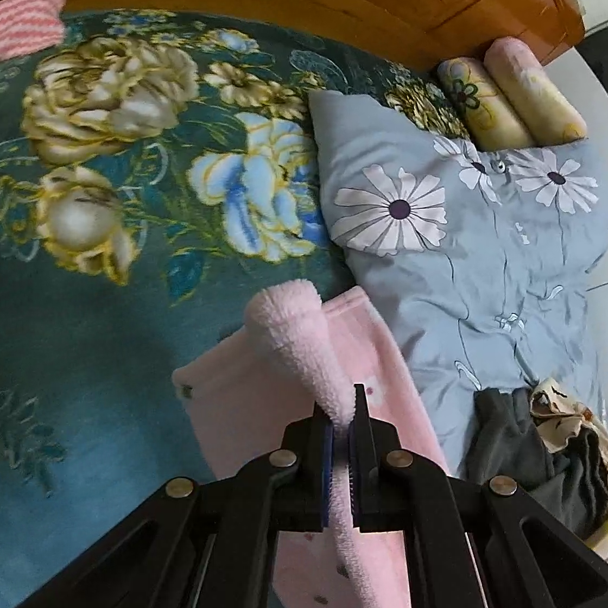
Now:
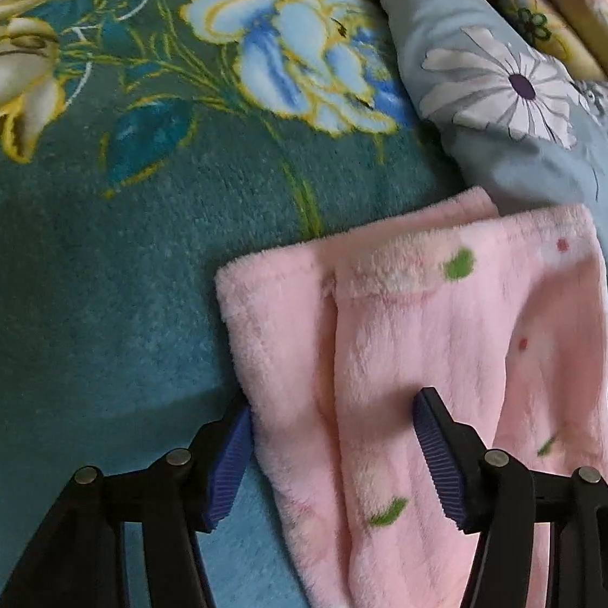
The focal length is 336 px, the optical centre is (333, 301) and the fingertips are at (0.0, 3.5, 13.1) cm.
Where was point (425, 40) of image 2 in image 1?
[337, 181]
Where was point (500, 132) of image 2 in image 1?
[371, 252]
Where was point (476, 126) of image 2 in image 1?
[359, 248]
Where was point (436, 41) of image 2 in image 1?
[344, 182]
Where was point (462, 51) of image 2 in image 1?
[359, 190]
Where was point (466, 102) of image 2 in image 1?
[355, 231]
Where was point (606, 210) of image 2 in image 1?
[465, 281]
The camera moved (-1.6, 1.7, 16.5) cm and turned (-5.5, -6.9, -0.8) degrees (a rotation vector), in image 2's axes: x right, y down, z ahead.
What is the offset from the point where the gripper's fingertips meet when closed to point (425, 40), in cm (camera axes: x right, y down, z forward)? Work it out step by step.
Same point in image 1: (337, 181)
Lens distortion: too large to triangulate
Depth ≈ 17.7 cm
Right of the camera ≈ 6.5 cm
Down from the camera ≈ -18.4 cm
Offset = (right, down, depth) - fingertips = (6.5, -18.4, 17.7) - (0.0, 3.5, 13.1) = (6.5, -21.9, 4.6) cm
If I closed now, would that point be between the fingertips? no
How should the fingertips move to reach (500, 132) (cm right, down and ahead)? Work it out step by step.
Same point in image 1: (371, 252)
Lens distortion: too large to triangulate
Depth ≈ 16.2 cm
Right of the camera ≈ 9.9 cm
Down from the camera ≈ -10.0 cm
Offset = (right, down, depth) - fingertips = (9.9, -10.0, 16.2) - (0.0, 3.5, 13.1) = (9.9, -13.5, 3.1) cm
If I closed now, would that point be between the fingertips? no
